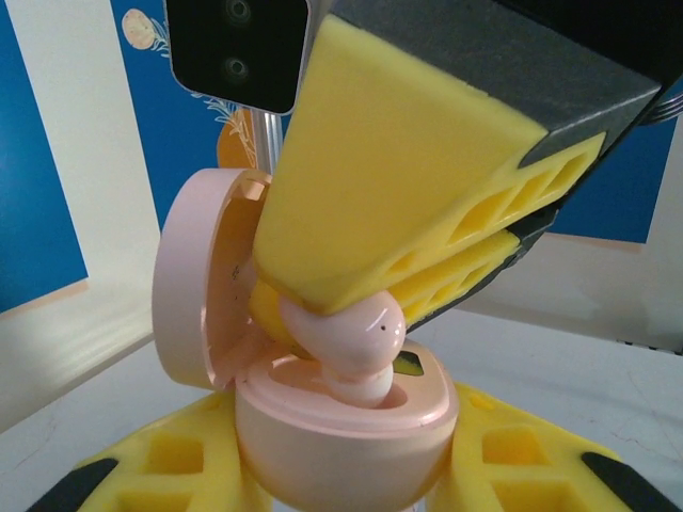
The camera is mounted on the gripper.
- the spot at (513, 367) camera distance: 55 centimetres
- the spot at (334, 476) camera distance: 6 centimetres
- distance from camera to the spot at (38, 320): 51 centimetres
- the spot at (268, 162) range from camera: 84 centimetres
